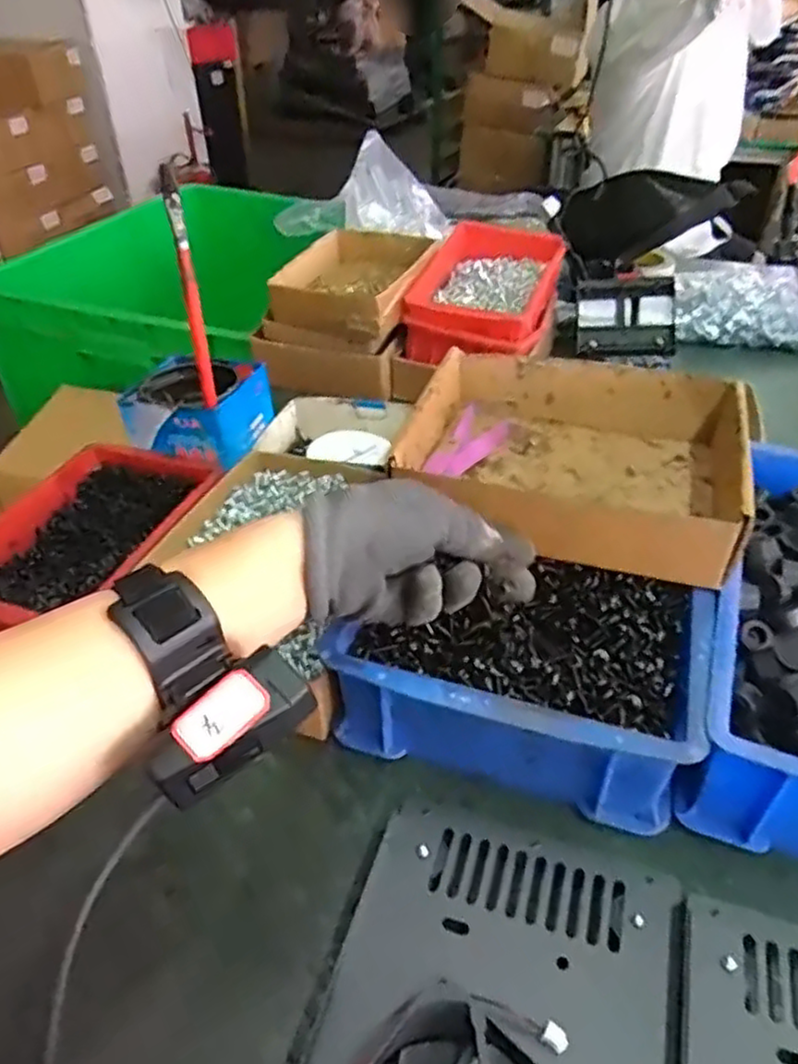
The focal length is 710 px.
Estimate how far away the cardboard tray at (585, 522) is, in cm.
51.2
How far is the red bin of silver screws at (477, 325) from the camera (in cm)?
79.3
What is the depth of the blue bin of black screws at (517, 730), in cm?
43.2
